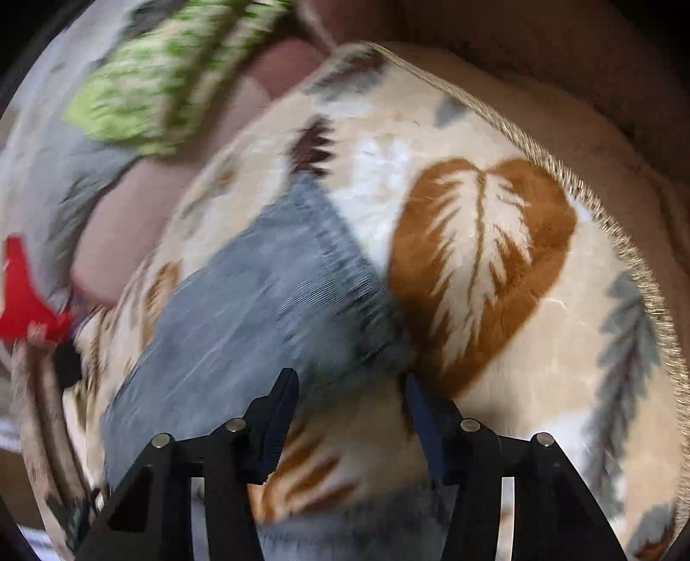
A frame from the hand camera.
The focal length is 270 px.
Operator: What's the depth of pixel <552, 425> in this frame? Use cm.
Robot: Pixel <552, 425> sits about 8.7cm away.
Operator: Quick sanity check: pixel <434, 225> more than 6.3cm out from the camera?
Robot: Yes.
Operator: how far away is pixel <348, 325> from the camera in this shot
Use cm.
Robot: Around 14.9cm.
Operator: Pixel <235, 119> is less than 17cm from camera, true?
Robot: No.
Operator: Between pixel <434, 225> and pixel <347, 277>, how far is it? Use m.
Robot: approx 0.060m
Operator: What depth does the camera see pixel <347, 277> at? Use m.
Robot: Looks like 0.159m.
